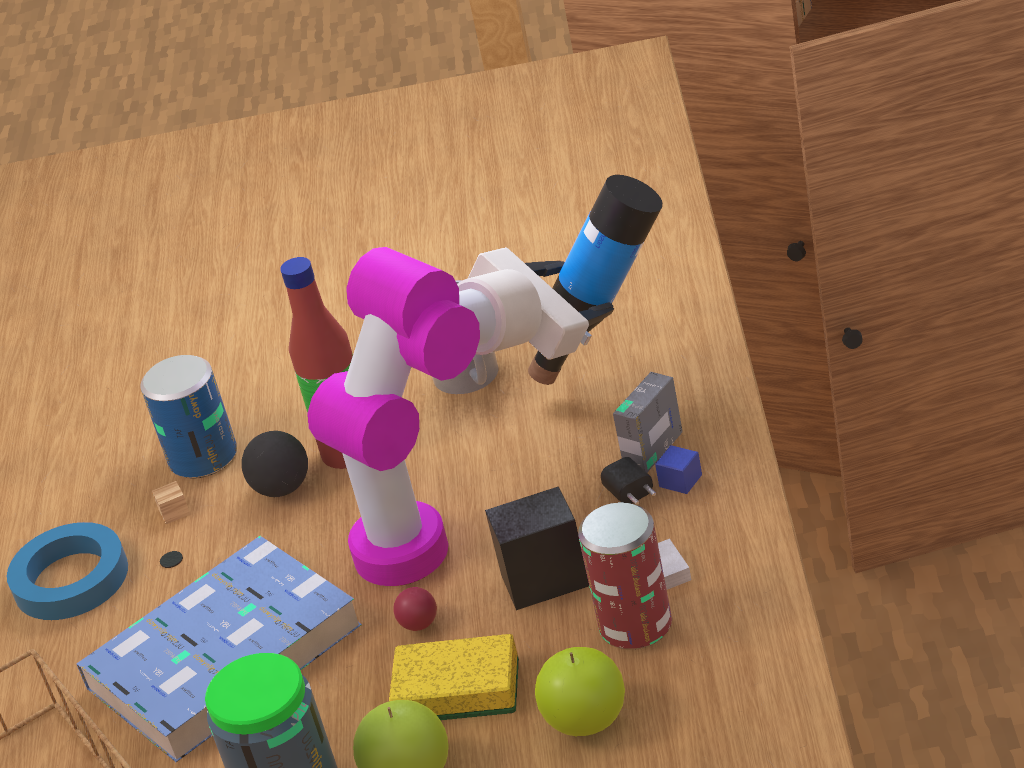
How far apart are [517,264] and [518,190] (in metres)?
0.495

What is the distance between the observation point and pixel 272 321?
2.452m

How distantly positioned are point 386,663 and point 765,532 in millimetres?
370

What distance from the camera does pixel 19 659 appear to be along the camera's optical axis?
195.9 centimetres

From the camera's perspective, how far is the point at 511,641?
75.68 inches

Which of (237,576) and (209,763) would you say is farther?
(237,576)

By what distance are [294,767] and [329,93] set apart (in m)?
3.093

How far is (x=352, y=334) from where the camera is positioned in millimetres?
2402

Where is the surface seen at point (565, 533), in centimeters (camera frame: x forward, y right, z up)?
(196.2, 4.8, -13.5)

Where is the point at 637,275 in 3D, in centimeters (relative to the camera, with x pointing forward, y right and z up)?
(239.2, 13.8, 11.9)

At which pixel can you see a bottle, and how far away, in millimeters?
(602, 254), 2100 millimeters

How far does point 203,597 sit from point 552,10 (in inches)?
117.63

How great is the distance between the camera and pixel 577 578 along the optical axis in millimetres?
1996

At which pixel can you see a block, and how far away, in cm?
(171, 502), 218.3 cm

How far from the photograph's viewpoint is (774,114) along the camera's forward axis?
302.2cm

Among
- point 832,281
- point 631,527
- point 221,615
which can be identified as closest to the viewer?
point 631,527

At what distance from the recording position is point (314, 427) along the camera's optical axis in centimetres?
198.9

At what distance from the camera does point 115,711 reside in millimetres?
1987

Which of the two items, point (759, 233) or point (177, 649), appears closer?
point (177, 649)
